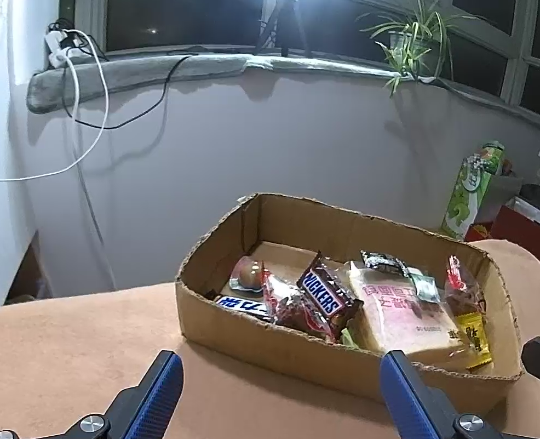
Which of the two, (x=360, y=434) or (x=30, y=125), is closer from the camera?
(x=360, y=434)

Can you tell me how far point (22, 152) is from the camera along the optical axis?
53.4 cm

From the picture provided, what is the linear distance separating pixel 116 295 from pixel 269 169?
486 mm

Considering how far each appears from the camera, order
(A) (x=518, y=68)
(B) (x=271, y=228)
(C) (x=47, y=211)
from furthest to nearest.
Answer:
(A) (x=518, y=68)
(C) (x=47, y=211)
(B) (x=271, y=228)

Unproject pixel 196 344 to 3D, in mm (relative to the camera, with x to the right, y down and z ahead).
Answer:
(-60, 98, 251)

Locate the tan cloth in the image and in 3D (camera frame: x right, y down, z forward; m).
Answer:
(69, 369), at (-0.160, 0.111, 0.212)

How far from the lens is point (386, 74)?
0.68 m

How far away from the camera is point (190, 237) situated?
0.74 meters

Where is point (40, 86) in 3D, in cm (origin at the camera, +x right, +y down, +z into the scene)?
(-42.1, -26.2, 48.4)

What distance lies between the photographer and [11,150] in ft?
1.62

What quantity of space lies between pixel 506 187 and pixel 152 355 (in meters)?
1.00

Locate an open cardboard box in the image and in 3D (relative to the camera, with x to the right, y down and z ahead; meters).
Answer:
[332,366], at (0.040, 0.094, 0.200)

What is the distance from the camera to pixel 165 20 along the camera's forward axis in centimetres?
114.4

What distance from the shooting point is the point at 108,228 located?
67.3cm

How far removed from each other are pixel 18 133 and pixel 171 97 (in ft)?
1.05

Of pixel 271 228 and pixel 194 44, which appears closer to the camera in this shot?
pixel 271 228

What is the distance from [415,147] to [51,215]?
0.88 m

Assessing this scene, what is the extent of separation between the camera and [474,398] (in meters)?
0.17

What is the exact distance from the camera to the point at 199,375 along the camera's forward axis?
225 millimetres
